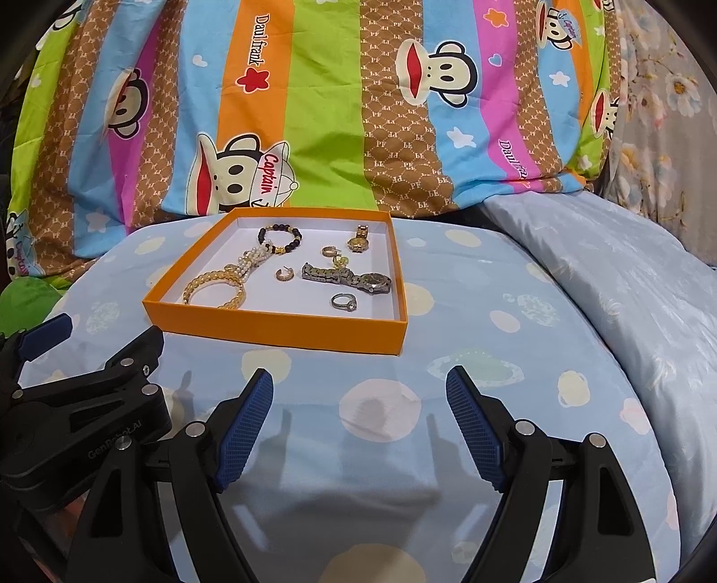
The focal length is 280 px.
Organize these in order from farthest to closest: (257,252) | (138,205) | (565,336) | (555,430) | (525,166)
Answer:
(525,166) → (138,205) → (257,252) → (565,336) → (555,430)

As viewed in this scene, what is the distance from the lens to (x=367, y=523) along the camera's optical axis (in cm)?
10.4

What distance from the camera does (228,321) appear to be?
179 millimetres

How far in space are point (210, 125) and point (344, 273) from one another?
1.361 feet

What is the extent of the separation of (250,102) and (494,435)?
587mm

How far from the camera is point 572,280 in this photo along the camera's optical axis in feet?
0.831

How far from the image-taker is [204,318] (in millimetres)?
178

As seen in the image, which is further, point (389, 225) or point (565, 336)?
point (389, 225)

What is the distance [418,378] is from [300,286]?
137 mm

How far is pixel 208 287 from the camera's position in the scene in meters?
0.241

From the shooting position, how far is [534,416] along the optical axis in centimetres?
15.0

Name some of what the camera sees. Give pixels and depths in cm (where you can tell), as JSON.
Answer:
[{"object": "silver watch", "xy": [347, 278], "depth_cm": 25.2}, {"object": "silver ring", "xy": [344, 302]}, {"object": "black bead bracelet", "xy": [280, 238]}, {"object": "small gold watch", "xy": [359, 242], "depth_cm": 31.2}, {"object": "pale blue quilt", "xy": [628, 292]}, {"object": "gold bangle", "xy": [215, 287]}]

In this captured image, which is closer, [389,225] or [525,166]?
[389,225]

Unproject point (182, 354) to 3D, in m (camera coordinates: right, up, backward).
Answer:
(-0.135, -0.040, -0.177)

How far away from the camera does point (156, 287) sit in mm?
190

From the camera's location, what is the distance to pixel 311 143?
436 millimetres

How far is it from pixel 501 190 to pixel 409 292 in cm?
34.5

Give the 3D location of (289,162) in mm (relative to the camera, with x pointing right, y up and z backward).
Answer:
(-126, 250, -446)
